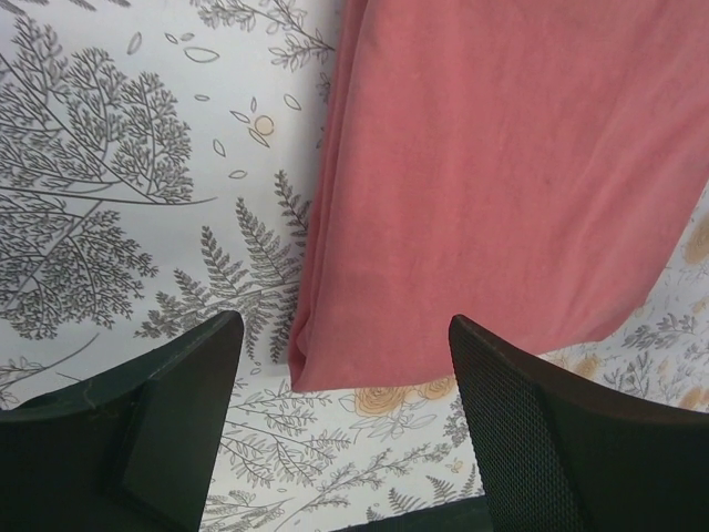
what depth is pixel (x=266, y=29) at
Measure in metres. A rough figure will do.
about 0.15 m
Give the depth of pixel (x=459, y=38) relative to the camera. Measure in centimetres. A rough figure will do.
about 16 cm
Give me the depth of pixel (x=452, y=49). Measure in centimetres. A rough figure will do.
about 16 cm
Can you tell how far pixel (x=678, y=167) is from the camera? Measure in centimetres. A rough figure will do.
about 25 cm
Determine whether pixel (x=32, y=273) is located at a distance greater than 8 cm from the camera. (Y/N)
Y
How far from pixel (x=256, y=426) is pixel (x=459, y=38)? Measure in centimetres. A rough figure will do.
about 20 cm
